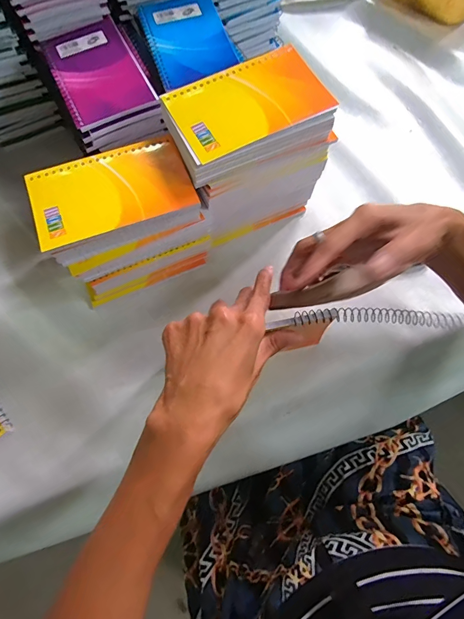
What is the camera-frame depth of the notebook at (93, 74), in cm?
36.8
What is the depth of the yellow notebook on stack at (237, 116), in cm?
31.1
